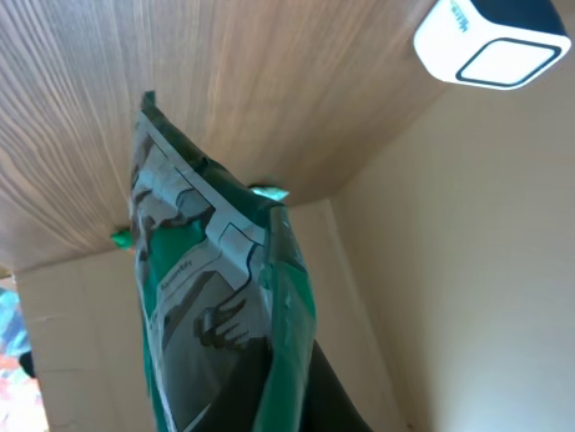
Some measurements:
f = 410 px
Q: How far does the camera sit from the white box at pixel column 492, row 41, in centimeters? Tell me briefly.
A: Maybe 39 centimetres.
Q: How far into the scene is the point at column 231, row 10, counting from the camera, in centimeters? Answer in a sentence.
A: The depth is 33 centimetres.
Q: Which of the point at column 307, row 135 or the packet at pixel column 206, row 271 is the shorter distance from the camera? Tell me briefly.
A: The packet at pixel column 206, row 271, it seems.
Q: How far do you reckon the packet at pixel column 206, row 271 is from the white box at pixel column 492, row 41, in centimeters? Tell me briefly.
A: Around 39 centimetres.
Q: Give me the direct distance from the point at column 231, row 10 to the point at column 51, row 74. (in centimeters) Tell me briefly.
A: Straight line: 16 centimetres.
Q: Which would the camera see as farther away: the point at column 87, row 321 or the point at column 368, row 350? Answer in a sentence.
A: The point at column 368, row 350 is deeper.
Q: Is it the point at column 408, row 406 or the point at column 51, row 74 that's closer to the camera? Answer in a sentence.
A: The point at column 51, row 74 is in front.
